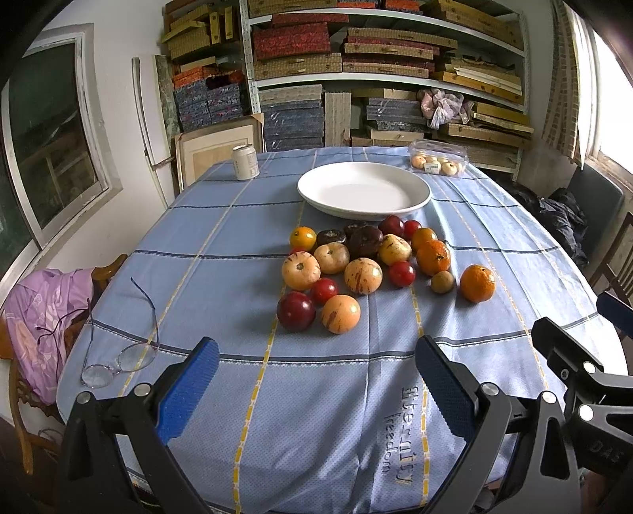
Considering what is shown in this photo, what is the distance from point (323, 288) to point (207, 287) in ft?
0.549

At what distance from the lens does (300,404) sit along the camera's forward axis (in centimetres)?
18.5

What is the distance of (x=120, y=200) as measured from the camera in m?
1.065

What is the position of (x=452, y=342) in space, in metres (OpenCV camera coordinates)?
(0.144, 0.089, 0.218)

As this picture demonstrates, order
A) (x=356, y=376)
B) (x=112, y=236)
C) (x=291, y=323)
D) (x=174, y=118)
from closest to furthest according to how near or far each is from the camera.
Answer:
(x=356, y=376), (x=291, y=323), (x=112, y=236), (x=174, y=118)

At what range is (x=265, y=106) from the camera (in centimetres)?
134.9

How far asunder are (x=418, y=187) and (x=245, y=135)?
129.1 cm

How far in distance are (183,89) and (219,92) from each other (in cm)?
31.1

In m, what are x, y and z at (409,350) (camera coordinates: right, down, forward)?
(0.094, 0.094, 0.221)

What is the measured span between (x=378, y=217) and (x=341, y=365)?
23.9 centimetres

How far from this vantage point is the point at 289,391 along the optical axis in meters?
0.197

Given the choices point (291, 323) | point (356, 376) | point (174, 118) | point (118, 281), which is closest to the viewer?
point (356, 376)

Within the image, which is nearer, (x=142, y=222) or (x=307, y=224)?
(x=307, y=224)

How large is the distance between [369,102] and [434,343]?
1.587m

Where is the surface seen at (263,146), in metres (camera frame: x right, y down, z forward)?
(-0.342, -0.725, 1.450)

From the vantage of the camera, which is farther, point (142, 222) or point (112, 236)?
point (142, 222)

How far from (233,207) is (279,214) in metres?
0.115

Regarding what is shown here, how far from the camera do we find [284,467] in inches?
5.39

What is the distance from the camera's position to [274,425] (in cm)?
16.9

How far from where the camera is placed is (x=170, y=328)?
25.9cm

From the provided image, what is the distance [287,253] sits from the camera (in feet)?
1.174

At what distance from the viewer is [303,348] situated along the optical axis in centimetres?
23.5

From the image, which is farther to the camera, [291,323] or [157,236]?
[157,236]
